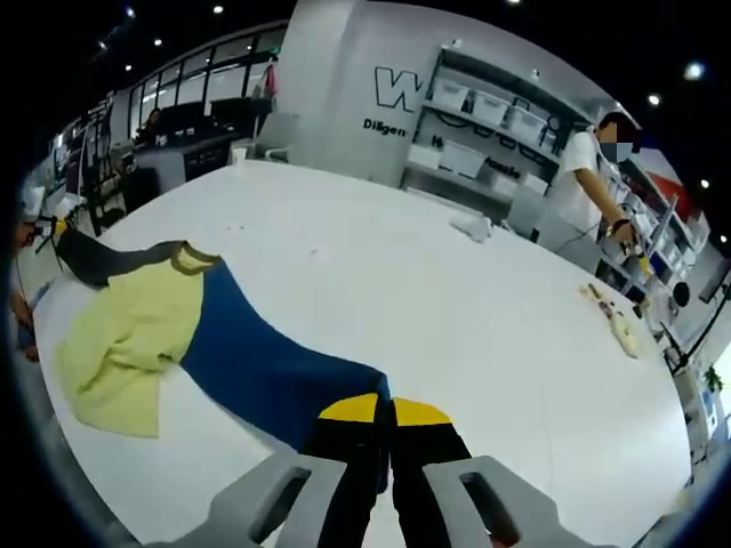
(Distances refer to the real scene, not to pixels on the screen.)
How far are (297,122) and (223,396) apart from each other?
2377 mm

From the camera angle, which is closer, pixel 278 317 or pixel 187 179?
pixel 278 317

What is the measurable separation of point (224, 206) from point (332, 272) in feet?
1.373

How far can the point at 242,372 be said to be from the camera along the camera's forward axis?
226mm

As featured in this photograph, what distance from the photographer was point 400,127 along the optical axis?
6.912 feet

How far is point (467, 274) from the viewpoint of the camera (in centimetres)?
54.9

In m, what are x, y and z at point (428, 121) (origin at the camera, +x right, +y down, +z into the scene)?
(0.511, -1.666, 2.011)

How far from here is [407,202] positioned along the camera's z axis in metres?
0.836

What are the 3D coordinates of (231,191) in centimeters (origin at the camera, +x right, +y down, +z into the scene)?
(-48.1, -30.9, 64.2)

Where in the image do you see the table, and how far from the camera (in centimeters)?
(457, 331), 39.6 centimeters

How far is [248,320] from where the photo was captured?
0.308m

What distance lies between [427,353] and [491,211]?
2.374 m

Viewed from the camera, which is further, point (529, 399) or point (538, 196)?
point (538, 196)

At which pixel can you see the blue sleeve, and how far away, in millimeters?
[263, 365], 236 millimeters

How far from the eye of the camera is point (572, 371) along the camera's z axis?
370mm

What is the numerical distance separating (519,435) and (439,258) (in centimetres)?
42.6

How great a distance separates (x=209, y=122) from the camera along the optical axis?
6.114 feet

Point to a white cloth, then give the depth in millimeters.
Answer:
[471, 228], 736 millimeters

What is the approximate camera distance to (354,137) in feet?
7.406

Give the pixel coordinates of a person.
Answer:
(588, 183)

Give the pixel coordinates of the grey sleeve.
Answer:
(107, 260)
